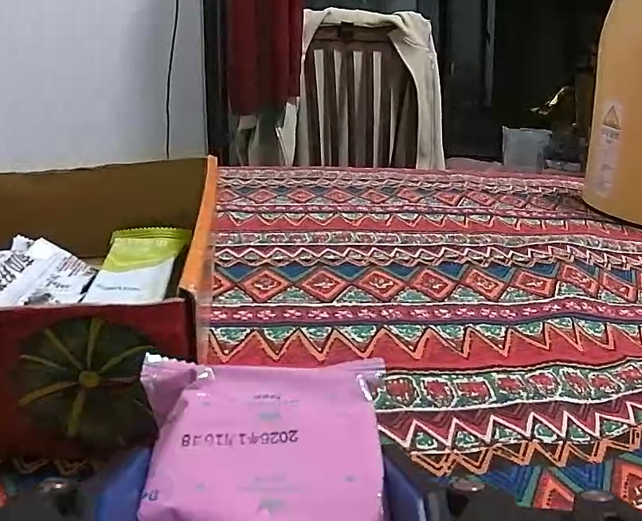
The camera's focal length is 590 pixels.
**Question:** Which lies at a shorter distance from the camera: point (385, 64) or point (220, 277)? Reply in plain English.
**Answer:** The closer one is point (220, 277).

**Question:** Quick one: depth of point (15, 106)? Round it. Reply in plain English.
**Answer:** That's 5 ft.

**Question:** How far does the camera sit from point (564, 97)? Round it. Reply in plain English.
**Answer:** I'd estimate 12 ft.

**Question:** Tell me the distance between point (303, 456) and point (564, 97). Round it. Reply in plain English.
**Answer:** That's roughly 13 ft.

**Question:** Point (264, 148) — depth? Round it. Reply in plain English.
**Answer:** The camera is 5 ft from point (264, 148).

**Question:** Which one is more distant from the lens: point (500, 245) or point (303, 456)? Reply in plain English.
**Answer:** It would be point (500, 245).

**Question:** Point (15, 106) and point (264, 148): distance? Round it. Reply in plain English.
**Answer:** My estimate is 3 ft.

